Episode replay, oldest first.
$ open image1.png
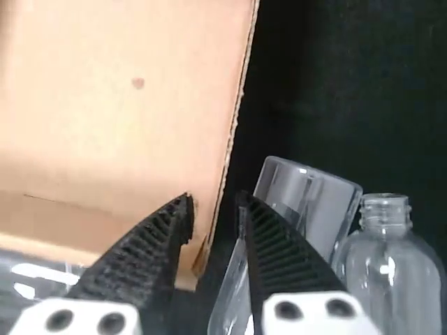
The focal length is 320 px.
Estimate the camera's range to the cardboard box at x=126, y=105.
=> ~16.3 centimeters
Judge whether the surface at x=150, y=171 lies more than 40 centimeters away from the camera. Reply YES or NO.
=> NO
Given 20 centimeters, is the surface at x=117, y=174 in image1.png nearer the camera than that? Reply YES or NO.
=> YES
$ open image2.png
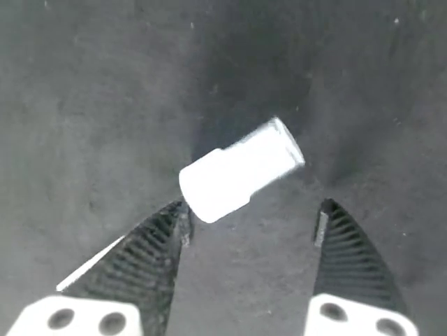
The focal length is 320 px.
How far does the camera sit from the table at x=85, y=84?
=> ~11.1 centimeters
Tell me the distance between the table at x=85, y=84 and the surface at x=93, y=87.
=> ~0.3 centimeters
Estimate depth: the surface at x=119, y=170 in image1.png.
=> ~16.4 centimeters
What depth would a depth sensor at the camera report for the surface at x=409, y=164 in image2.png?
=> ~12.4 centimeters
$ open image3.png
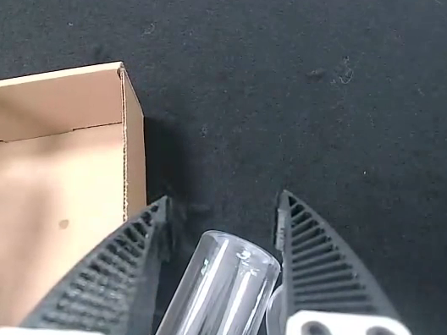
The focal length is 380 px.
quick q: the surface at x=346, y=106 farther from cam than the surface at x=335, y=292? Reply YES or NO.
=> YES
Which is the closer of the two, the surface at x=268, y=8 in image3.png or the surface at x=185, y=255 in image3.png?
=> The surface at x=185, y=255 in image3.png
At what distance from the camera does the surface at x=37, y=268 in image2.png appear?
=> ~15.8 centimeters
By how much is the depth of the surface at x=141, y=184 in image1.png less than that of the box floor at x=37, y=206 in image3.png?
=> 7.4 centimeters
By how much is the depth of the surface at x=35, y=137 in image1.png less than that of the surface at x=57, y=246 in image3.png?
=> 5.5 centimeters
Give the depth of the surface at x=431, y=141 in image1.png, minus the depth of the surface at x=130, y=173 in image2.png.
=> 2.1 centimeters
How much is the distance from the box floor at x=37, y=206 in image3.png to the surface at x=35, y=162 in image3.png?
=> ~3.3 centimeters
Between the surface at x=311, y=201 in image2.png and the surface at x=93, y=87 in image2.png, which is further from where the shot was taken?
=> The surface at x=311, y=201 in image2.png
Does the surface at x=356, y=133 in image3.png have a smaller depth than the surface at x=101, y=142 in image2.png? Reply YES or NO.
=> NO
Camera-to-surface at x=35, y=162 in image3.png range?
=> ~25.2 centimeters
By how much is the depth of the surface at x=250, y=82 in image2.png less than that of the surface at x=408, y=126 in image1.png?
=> 4.2 centimeters
